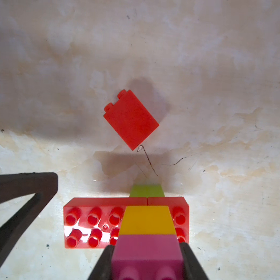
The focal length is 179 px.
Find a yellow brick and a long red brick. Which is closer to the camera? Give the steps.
Yellow brick: at (147, 220), depth ≈ 10.9 cm
Long red brick: at (91, 223), depth ≈ 13.4 cm
Depths: 10.9 < 13.4
Closer to the camera: yellow brick
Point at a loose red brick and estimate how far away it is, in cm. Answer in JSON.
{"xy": [131, 123], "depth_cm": 15.6}
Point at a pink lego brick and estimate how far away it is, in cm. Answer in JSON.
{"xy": [147, 272], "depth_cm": 7.8}
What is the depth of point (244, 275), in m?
0.204
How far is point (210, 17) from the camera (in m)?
0.177
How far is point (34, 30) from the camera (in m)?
0.177
